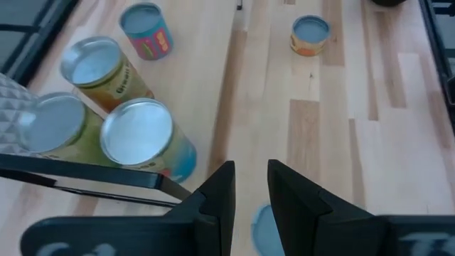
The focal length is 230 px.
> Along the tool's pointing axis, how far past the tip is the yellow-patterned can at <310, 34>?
around 13.0 inches
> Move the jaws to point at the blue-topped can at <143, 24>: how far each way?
5.6 inches to the left / 3.4 inches up
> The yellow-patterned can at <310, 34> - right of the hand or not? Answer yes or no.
yes
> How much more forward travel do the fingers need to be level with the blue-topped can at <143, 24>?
around 11.0 inches
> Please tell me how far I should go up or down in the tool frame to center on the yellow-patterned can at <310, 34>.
3.0 inches up
